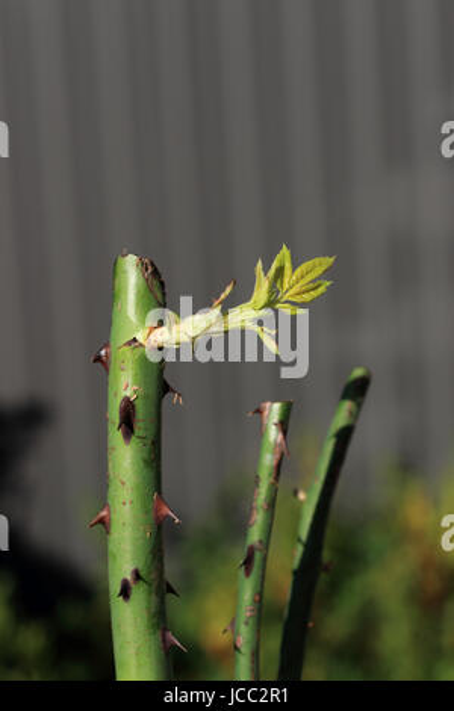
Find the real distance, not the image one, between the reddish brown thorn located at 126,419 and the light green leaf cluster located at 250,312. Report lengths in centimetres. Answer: approximately 4.6 centimetres
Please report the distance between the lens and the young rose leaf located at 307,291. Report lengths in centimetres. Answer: approximately 38.2 centimetres
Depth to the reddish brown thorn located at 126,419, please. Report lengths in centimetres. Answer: approximately 36.6 centimetres
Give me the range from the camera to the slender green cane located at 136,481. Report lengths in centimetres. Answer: approximately 37.2 centimetres
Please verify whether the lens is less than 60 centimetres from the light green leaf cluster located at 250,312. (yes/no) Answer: yes
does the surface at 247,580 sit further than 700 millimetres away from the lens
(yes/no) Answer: no
